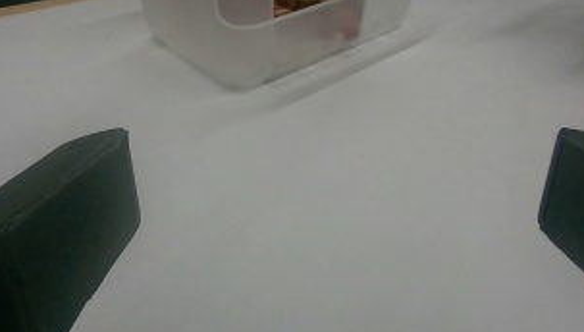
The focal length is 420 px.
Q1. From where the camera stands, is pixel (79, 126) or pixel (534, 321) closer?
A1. Pixel (534, 321) is closer.

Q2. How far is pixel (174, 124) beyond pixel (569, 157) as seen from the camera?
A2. Pixel (174, 124) sits 19.6 cm further back.

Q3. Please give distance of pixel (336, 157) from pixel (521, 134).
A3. Straight line: 13.8 cm.

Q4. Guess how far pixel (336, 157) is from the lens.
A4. 25.4 cm from the camera.

